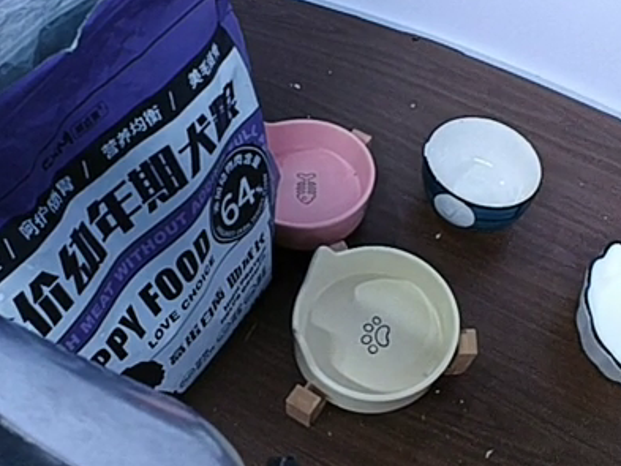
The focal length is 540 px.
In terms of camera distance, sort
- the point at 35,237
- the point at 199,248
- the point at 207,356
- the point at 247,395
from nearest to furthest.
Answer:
the point at 35,237 < the point at 199,248 < the point at 207,356 < the point at 247,395

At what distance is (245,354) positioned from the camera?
0.43m

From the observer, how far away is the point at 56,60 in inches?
6.75

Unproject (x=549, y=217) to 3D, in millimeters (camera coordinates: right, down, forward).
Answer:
(245, -13, 514)

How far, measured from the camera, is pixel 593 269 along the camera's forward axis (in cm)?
43.0

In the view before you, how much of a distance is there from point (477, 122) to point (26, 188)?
0.43 meters

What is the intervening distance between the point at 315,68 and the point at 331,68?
0.02 meters

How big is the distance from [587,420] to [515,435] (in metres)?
0.07

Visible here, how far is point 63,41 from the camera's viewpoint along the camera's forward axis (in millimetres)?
183

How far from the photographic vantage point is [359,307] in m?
0.43

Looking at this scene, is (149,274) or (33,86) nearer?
(33,86)

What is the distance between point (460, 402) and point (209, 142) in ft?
0.95

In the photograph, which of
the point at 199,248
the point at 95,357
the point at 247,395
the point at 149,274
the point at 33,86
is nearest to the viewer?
the point at 33,86

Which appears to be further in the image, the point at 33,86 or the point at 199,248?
the point at 199,248

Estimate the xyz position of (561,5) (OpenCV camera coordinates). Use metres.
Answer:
(0.313, -0.266, 0.564)

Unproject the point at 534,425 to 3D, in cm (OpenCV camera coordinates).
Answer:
(18.6, 15.9, 39.8)

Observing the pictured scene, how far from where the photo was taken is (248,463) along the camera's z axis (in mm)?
382

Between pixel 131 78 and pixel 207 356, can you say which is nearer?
pixel 131 78

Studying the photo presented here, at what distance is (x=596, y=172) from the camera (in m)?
0.55

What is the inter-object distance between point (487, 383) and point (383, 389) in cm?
9.7

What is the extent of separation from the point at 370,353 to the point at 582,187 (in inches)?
12.38

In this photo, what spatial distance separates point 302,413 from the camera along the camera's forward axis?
369 millimetres

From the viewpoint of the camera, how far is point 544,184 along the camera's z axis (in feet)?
1.77
